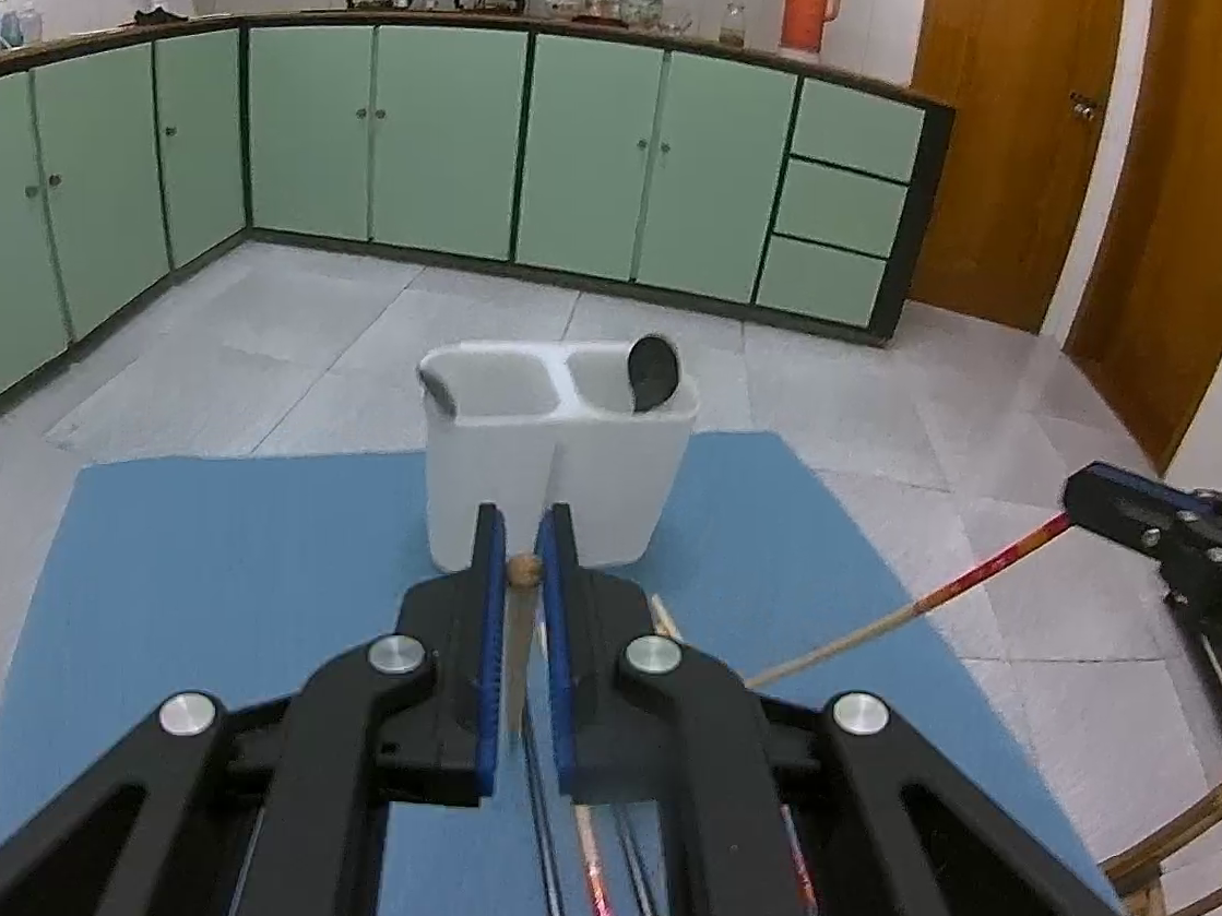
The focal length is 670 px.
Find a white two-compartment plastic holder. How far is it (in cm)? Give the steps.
Position in the image: (557, 463)
Edges: (427, 457), (684, 451)
Span in the image = sqrt((684 - 427)**2 + (457 - 451)**2) = 257 px
Real span ~ 14.1 cm
Distance = focal length * real span / span in the image = 670 * 14.1 / 257 = 36.8 cm
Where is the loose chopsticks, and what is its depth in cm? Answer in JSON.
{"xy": [603, 905], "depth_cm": 21.9}
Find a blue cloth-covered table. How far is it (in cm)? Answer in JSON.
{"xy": [213, 578], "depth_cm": 36.3}
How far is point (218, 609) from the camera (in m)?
0.344
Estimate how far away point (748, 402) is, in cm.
154.4
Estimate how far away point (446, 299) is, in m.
1.880
